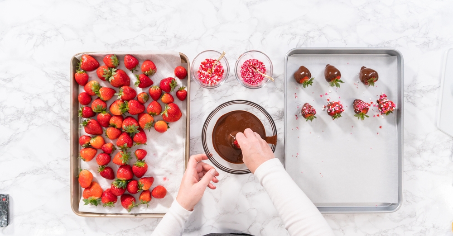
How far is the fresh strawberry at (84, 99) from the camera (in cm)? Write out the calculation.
Opposite edges: (77, 98), (91, 98)
True span: about 5.4 cm
Apparent span = 91 - 77 = 14 px
Focal length: about 240 px
Distance = focal length * true span / apparent span = 240 * 5.4 / 14 = 92.6 cm
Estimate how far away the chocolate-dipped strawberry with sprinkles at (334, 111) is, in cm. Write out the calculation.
Opposite edges: (333, 101), (333, 119)
True span: about 7.1 cm
Apparent span = 119 - 101 = 18 px
Distance = focal length * true span / apparent span = 240 * 7.1 / 18 = 94.7 cm
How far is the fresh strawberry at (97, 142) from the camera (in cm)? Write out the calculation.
Opposite edges: (89, 142), (105, 142)
True span: about 6.0 cm
Apparent span = 105 - 89 = 16 px
Distance = focal length * true span / apparent span = 240 * 6.0 / 16 = 90.0 cm
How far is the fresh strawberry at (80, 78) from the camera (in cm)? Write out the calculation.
Opposite edges: (82, 71), (82, 85)
True span: about 5.8 cm
Apparent span = 85 - 71 = 14 px
Distance = focal length * true span / apparent span = 240 * 5.8 / 14 = 99.4 cm
